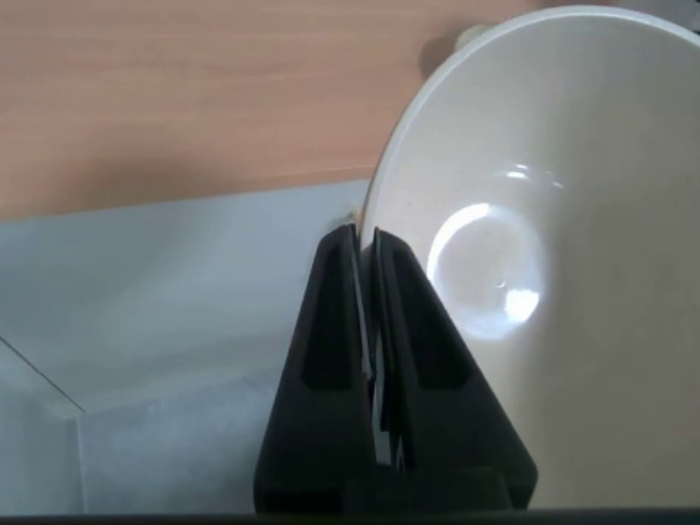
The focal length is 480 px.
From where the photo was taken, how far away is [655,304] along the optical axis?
0.563 feet

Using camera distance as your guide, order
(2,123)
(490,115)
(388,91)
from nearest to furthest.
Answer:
(490,115)
(2,123)
(388,91)

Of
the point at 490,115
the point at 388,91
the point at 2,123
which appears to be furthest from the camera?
the point at 388,91

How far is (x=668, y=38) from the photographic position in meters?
0.14

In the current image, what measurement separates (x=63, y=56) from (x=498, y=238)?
1.186 feet

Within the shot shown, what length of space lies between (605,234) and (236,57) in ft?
1.11

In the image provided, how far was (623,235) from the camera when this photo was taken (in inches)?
6.91

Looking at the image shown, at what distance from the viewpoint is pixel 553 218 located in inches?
7.10

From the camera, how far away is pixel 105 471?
870 mm

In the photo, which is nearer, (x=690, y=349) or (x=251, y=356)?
(x=690, y=349)

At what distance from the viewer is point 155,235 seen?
1.231 feet

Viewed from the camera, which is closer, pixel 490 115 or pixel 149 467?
pixel 490 115

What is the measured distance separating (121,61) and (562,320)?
369 millimetres

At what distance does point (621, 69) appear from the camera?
0.15m

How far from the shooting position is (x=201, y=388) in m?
0.97

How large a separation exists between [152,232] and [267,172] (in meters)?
0.10

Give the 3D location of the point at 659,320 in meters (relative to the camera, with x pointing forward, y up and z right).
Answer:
(0.170, -0.020, 0.108)

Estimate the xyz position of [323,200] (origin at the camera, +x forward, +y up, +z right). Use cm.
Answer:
(40.8, 5.3, -2.4)

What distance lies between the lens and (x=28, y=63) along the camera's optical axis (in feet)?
1.13

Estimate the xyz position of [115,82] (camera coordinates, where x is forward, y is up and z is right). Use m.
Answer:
(0.358, 0.138, -0.180)

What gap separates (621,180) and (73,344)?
0.56m

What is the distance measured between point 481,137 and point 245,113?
0.861 feet
